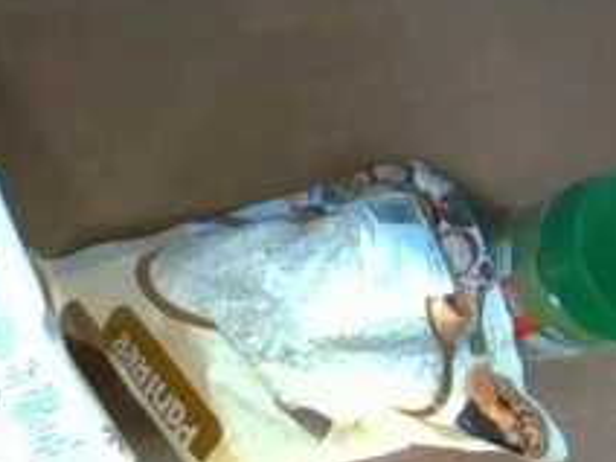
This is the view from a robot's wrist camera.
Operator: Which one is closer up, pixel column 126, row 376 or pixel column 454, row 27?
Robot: pixel column 126, row 376
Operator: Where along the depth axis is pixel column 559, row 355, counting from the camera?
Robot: 17.2 in
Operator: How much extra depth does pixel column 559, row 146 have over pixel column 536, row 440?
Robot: 4.3 in
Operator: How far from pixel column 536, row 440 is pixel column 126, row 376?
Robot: 6.3 in
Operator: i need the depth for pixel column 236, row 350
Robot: 14.3 in
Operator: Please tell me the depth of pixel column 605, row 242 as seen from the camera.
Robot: 15.3 in
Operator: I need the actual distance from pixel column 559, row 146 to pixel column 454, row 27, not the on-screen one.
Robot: 3.0 in
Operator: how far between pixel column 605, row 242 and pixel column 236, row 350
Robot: 5.6 in
